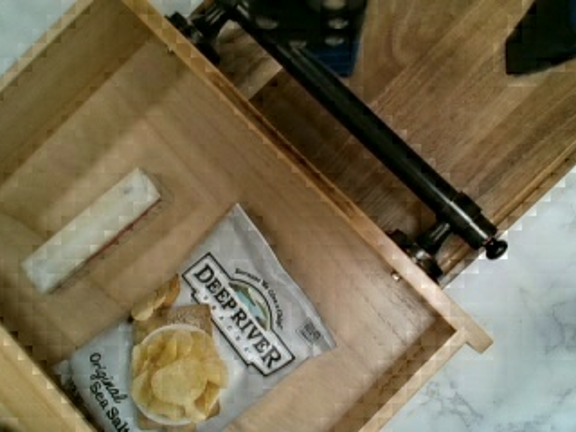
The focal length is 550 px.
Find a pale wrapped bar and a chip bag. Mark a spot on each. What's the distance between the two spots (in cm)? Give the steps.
Pale wrapped bar: pixel (94, 231), depth ≈ 41.4 cm
Chip bag: pixel (218, 342), depth ≈ 39.7 cm
Difference in the image plane ≈ 12.4 cm
Depth difference = 41.4 − 39.7 = 1.7 cm
Distance = √(difference in the image plane² + depth difference²) = √(12.4² + 1.7²) = 12.5 cm
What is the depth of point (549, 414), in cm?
43.6
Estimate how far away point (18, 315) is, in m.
0.448
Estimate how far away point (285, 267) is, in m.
0.438
